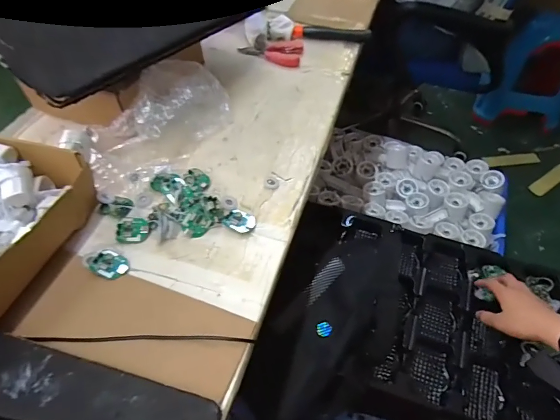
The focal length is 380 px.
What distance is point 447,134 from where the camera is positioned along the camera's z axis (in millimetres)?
1440

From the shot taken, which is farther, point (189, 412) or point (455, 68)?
point (455, 68)

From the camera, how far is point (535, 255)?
1.22 meters

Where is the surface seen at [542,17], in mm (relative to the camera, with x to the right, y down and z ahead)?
(957, -700, 1319)

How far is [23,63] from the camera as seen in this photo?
439 millimetres

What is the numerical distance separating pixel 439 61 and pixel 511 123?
26.69 inches

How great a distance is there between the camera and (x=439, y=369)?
1.805 feet

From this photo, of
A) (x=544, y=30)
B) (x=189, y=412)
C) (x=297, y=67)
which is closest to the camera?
(x=189, y=412)

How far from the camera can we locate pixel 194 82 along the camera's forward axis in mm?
544

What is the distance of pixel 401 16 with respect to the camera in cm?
105.2

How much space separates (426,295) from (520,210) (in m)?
0.98

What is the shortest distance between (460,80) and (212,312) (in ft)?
3.63

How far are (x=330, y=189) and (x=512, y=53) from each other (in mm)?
1072

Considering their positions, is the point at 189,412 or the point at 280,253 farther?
the point at 280,253

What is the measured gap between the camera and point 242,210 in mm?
456

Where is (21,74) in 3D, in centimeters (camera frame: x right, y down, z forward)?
(-28.5, -15.1, 43.9)

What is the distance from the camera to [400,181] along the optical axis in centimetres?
100.4

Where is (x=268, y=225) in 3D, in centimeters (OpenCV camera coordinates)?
(-1.3, 1.8, 44.8)

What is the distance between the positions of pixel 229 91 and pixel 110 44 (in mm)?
184

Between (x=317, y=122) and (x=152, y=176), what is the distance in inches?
9.66

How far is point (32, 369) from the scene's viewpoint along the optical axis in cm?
34.4

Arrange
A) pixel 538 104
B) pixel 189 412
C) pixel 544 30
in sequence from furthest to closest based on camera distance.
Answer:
1. pixel 538 104
2. pixel 544 30
3. pixel 189 412

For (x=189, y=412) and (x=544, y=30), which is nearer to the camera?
(x=189, y=412)
